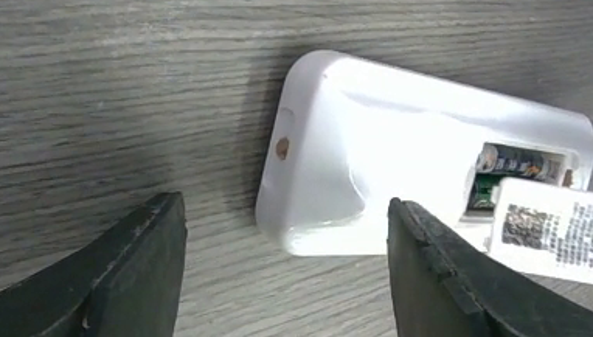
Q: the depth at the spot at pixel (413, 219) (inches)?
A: It's 4.9 inches away.
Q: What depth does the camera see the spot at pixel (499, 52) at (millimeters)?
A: Around 212 millimeters.
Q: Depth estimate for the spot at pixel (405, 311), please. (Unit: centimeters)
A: Maybe 12.2 centimeters.
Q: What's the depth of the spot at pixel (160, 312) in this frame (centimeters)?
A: 12.3 centimeters from the camera.
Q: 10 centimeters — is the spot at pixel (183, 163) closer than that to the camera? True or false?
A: false
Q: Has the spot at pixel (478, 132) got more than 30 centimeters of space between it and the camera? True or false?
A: false
